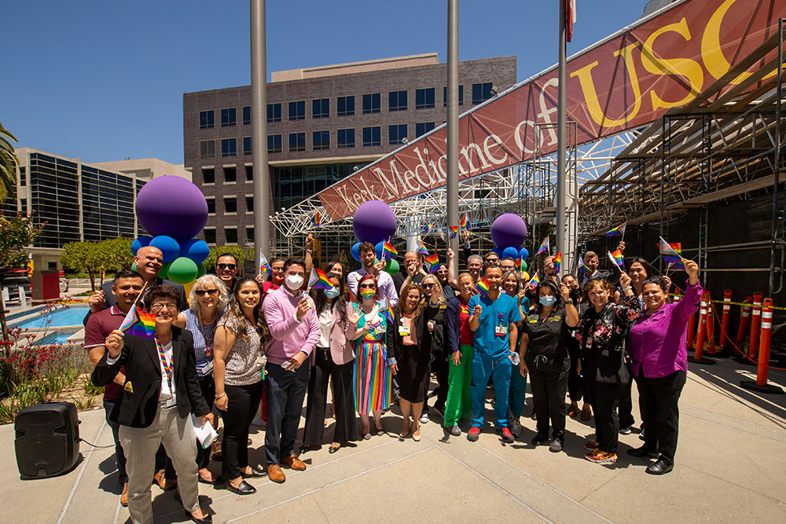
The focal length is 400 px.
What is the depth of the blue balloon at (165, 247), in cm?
425.8
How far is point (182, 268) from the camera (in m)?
4.250
